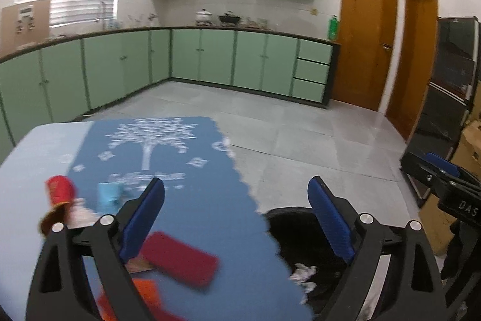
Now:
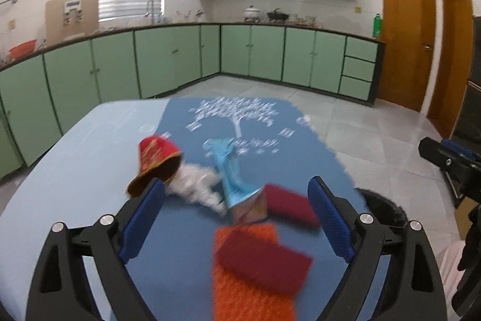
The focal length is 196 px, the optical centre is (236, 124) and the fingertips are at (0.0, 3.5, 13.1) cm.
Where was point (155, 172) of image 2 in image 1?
[54, 218]
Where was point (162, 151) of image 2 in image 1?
[61, 194]
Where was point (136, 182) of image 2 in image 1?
[42, 224]
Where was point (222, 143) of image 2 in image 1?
[110, 187]
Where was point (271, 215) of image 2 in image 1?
[157, 267]
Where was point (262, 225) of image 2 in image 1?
[145, 280]
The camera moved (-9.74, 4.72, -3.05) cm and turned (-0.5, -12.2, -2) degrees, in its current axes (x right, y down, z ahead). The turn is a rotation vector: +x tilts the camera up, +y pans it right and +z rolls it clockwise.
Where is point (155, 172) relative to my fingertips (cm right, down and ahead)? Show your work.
Match in image 1: (54, 218)
Lens distortion: too large to triangulate
Depth by eye ≈ 21.0 cm
Right of the camera ≈ -9.5 cm
Down from the camera ≈ 5.7 cm
Offset = (right, down, depth) - fingertips = (-9.5, 5.7, 21.0) - (0.0, 3.5, 13.1) = (-9.5, 2.2, 7.9) cm
Between the fingers? no
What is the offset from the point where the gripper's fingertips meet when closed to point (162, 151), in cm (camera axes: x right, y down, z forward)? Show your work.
Match in image 1: (61, 194)
Lens distortion: too large to triangulate
Depth by eye ≈ 22.9 cm
Right of the camera ≈ -9.1 cm
Down from the camera ≈ 3.4 cm
Offset = (right, down, depth) - fingertips = (-9.1, 3.4, 22.9) - (0.0, 3.5, 13.1) = (-9.1, -0.1, 9.8) cm
Between the fingers? no
